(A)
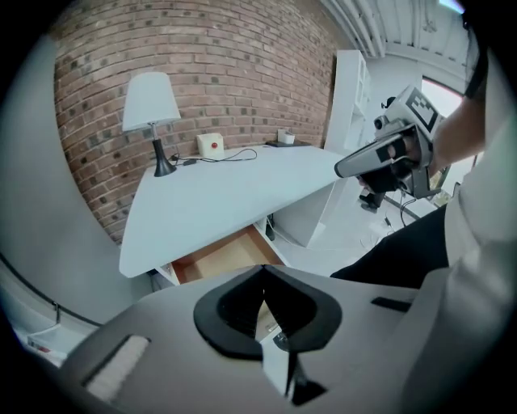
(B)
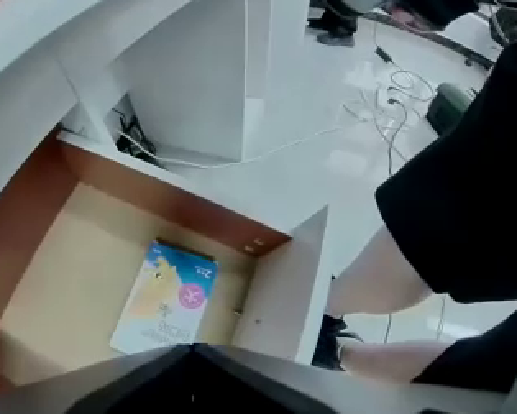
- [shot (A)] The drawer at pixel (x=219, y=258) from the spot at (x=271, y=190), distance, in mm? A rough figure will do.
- roughly 301 mm
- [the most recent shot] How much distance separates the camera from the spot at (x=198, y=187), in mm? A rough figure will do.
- 240 mm from the camera.
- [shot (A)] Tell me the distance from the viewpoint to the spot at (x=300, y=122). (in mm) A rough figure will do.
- Its depth is about 1002 mm.
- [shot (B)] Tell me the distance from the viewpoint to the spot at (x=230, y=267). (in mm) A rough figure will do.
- Roughly 314 mm.
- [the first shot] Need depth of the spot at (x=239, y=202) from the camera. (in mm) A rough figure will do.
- 276 mm or so.
